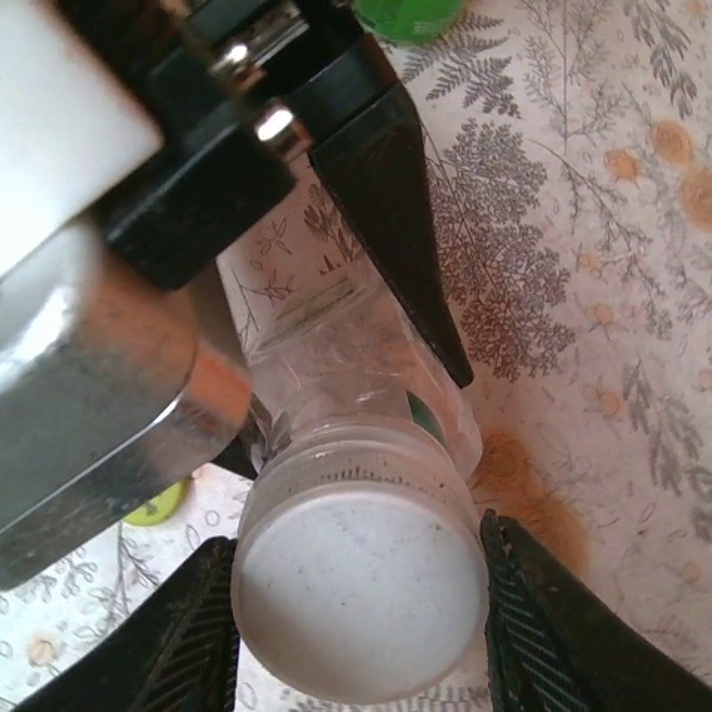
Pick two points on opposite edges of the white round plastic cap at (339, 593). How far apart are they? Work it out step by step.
Real size ≈ 3.7 cm
Endpoints: (232, 593), (485, 593)
Size in the image = 485 - 232 = 253 px
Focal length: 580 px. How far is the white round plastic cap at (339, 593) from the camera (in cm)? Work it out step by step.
Distance = focal length * real size / size in the image = 580 * 3.7 / 253 = 8.5 cm
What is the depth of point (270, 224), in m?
0.28
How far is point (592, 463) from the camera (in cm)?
28.0
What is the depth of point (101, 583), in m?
0.23
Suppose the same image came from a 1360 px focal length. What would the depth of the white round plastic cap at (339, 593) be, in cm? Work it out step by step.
Distance = focal length * real size / size in the image = 1360 * 3.7 / 253 = 19.9 cm
